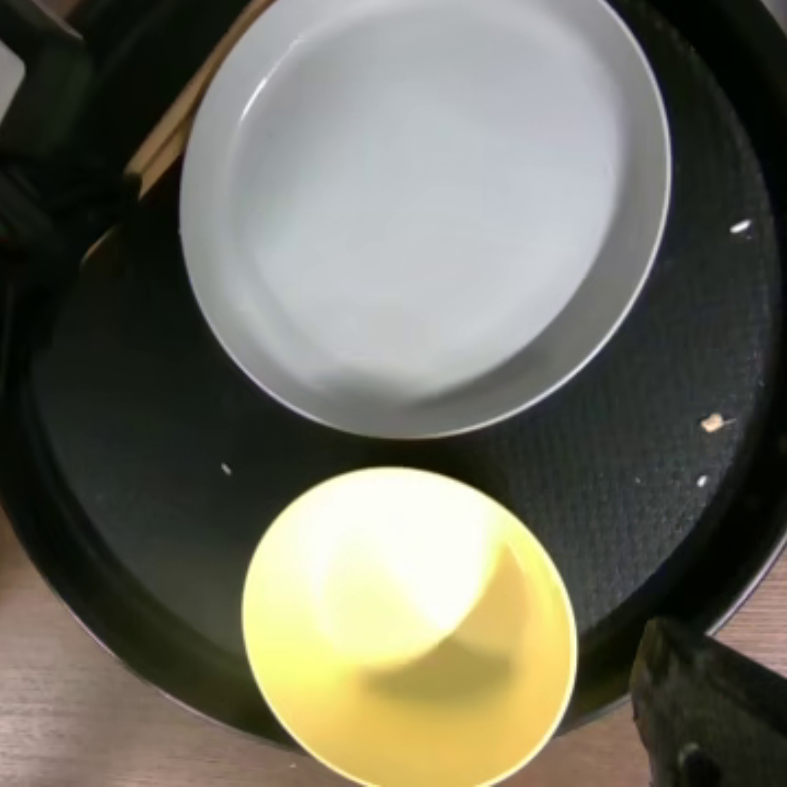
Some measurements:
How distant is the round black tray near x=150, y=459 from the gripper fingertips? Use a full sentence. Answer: The Euclidean distance from the gripper fingertips to the round black tray near x=150, y=459 is 25.4 centimeters.
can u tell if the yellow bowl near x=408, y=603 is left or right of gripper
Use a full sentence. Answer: With respect to the fingers, the yellow bowl near x=408, y=603 is located on the right.
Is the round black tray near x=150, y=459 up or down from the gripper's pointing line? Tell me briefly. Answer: Shift down.
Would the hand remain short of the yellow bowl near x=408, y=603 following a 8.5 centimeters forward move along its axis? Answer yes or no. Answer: yes
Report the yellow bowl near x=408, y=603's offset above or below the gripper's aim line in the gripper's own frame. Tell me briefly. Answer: The gripper should go 13.0 centimeters down.
